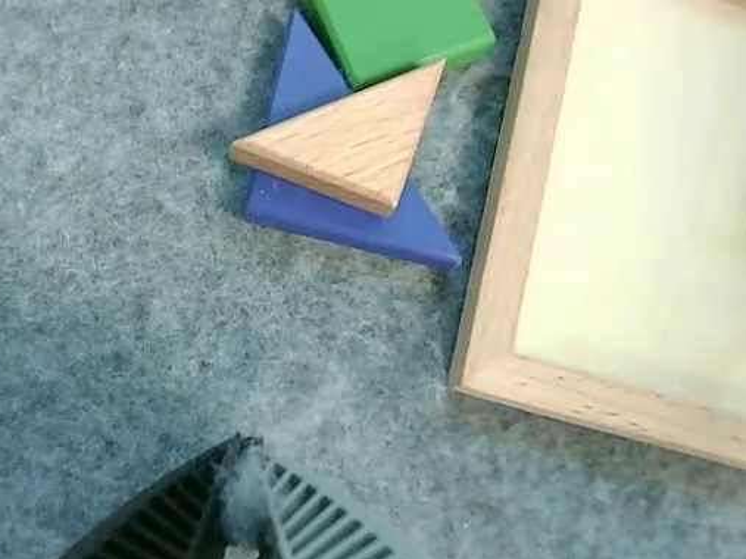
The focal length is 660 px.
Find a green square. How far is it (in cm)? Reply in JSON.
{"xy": [402, 31], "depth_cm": 14.6}
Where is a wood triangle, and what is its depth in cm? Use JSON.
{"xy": [350, 137], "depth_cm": 13.2}
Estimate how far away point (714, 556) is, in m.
0.144
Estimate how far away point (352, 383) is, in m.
0.143
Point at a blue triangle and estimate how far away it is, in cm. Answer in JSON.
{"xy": [365, 224], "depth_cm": 13.8}
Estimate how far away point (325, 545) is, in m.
0.096
